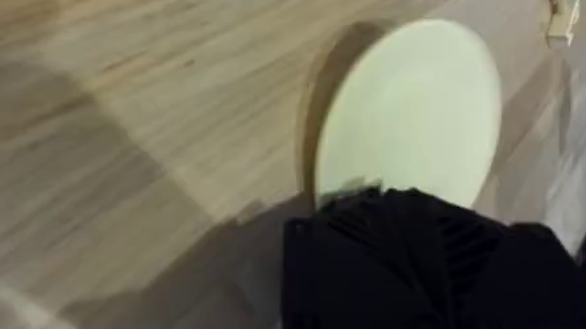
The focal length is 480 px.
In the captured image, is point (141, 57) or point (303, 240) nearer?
point (141, 57)

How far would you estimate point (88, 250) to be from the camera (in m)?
0.123

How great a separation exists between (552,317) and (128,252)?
4.57 inches

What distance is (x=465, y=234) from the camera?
0.163 m

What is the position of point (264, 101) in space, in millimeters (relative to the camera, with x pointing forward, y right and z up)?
(166, -10, 22)

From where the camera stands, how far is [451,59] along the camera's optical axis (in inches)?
7.92

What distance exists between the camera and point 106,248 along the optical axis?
12.7 cm

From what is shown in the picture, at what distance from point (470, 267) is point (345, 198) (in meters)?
0.056

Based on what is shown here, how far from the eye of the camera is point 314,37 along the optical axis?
18.3 cm

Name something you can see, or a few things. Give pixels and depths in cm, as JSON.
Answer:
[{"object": "cream plate", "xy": [414, 113], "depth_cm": 20.1}]

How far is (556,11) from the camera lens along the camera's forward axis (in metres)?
0.409

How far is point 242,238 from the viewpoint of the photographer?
0.544ft

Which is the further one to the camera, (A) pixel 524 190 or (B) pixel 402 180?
(A) pixel 524 190

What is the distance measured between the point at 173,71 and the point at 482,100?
14.1 cm

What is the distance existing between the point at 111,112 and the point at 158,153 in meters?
0.018

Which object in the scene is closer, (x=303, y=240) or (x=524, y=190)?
(x=303, y=240)

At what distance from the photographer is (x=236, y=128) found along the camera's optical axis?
158mm

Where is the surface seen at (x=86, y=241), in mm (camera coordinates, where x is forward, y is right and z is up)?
(122, -54, -20)
